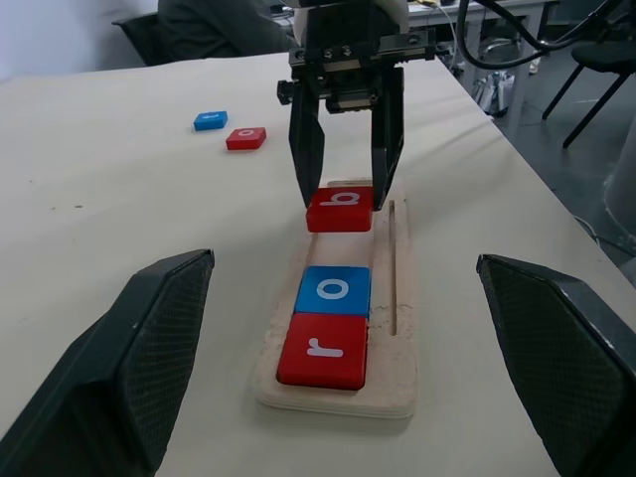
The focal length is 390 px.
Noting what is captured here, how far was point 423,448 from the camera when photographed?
0.118 metres

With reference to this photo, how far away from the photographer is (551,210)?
222 mm

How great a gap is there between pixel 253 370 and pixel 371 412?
0.048 meters

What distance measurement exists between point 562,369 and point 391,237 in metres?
0.129

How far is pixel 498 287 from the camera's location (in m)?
0.093

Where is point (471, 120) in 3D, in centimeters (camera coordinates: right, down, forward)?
(13.8, -10.7, 34.5)

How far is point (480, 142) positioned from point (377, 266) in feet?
0.622

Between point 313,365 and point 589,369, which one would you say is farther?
point 313,365

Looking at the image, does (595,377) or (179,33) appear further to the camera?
(179,33)

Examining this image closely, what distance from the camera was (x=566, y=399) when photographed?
67 millimetres

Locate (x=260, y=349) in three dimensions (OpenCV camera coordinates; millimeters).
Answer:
(-23, 44, 156)

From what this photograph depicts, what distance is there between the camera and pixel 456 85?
0.421m

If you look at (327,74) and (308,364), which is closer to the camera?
(308,364)

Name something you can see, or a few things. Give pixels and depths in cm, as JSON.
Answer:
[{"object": "wooden tray", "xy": [397, 298], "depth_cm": 16.1}]

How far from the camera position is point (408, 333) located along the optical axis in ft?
0.480

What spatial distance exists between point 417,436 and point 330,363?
0.117 feet

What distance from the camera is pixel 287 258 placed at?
198mm

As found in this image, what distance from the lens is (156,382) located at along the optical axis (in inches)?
2.62
